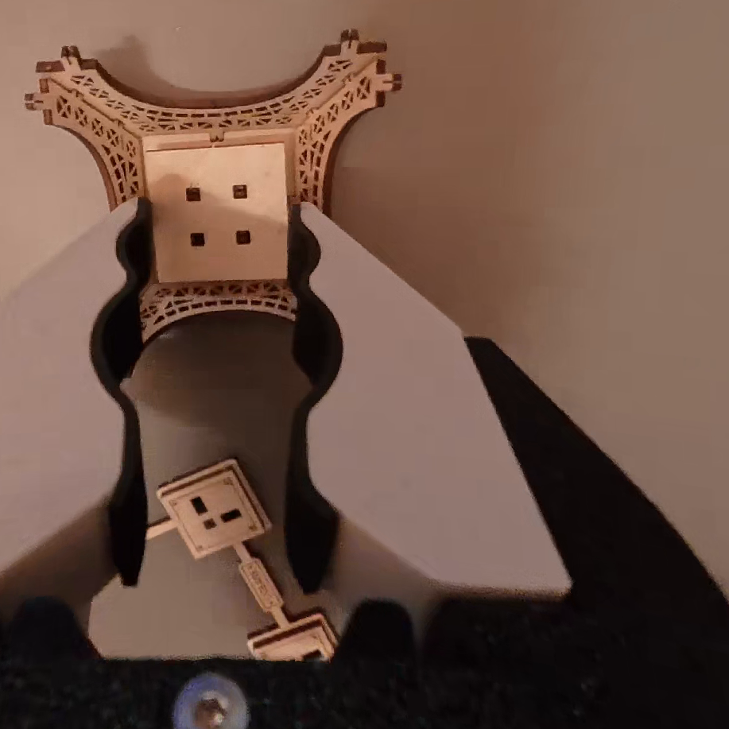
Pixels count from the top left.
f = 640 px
> What's the camera's distance to pixel (416, 278)?
It's 6.7 in away.
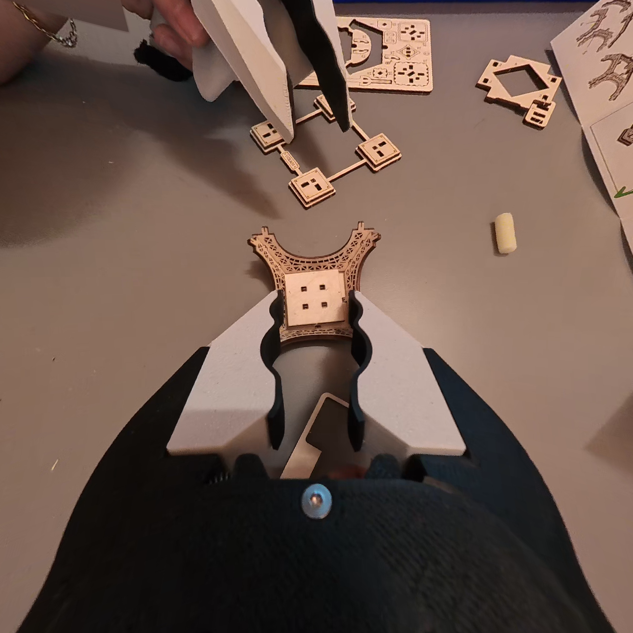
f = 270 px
> What's the camera's distance to the small foam cylinder near (505, 233)?
It's 6.7 in away.
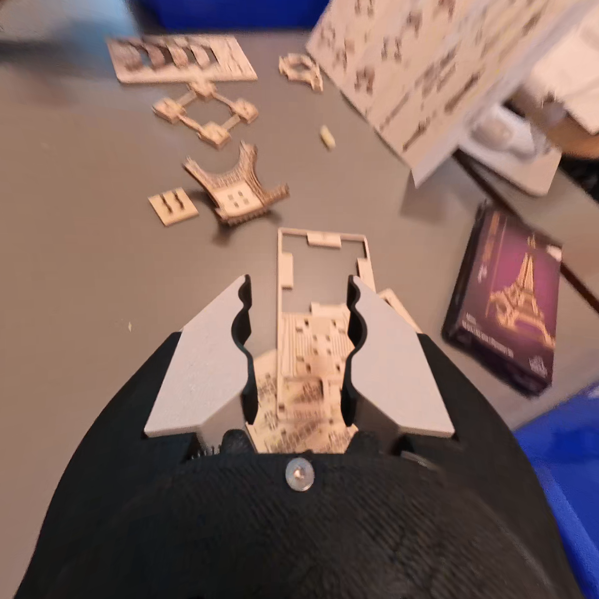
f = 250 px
> What's the camera's distance to pixel (296, 194)?
It's 10.6 in away.
